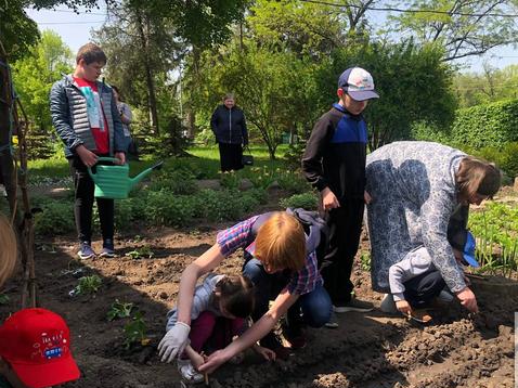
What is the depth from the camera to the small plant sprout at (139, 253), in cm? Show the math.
Edges: (125, 254), (153, 251)
Actual size across the line of sight ≈ 26.2 cm
Apparent size = √((153 − 125)² + (254 − 251)²) = 28 px
Focal length ≈ 520 px
Distance from the camera = focal length × actual size ÷ apparent size = 520 × 26.2 ÷ 28 = 486.6 cm
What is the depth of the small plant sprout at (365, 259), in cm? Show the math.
Edges: (365, 251), (365, 270)
Actual size across the line of sight ≈ 17.7 cm
Apparent size = 270 − 251 = 19 px
Distance from the camera = focal length × actual size ÷ apparent size = 520 × 17.7 ÷ 19 = 484.4 cm
